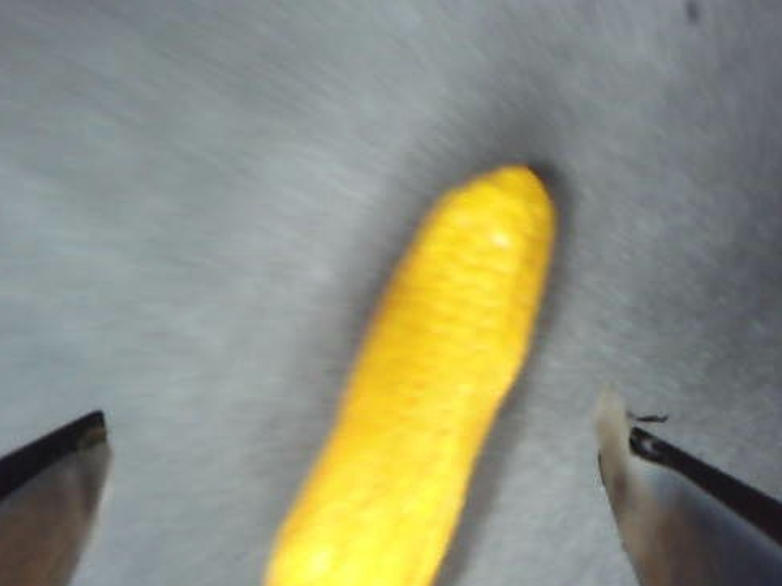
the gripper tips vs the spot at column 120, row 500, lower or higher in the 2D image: Higher.
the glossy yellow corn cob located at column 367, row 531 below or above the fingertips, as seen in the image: Below.
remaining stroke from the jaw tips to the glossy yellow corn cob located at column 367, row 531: 1in.
